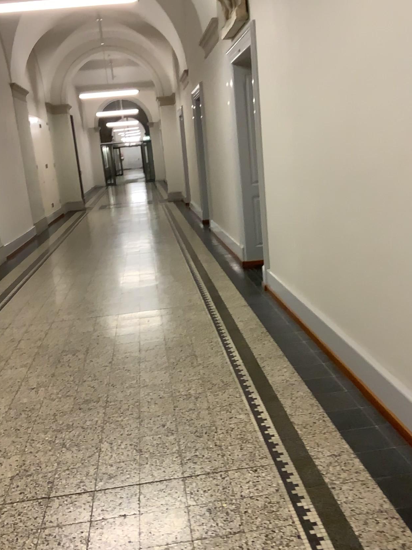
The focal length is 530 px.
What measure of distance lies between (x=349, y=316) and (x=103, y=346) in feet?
6.06

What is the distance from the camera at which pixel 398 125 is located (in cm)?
236

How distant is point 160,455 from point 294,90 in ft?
8.92

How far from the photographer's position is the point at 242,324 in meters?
4.24

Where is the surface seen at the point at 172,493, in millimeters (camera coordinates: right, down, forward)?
(-142, 929, 2295)

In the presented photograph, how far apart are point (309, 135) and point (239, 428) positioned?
204 cm

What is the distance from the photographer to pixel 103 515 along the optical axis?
2194mm

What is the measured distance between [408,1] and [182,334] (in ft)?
9.05

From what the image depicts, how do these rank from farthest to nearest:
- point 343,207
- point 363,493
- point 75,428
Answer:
point 343,207
point 75,428
point 363,493

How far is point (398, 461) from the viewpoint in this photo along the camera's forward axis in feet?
7.86

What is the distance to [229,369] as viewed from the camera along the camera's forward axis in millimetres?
3497

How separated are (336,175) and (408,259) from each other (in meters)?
0.95

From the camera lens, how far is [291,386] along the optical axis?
3190 mm

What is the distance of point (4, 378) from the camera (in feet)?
11.9

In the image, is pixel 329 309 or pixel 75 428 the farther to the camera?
pixel 329 309

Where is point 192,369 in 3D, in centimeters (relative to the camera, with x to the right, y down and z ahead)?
(-9, 62, 354)

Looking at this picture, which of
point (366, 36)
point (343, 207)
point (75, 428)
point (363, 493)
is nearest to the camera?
point (363, 493)

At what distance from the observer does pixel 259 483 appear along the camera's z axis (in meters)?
2.31

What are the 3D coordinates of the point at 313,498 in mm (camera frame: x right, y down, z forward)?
(438, 901, 2189)

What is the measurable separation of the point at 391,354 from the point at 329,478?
2.56ft

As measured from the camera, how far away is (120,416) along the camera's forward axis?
3.00 m

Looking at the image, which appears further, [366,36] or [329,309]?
[329,309]
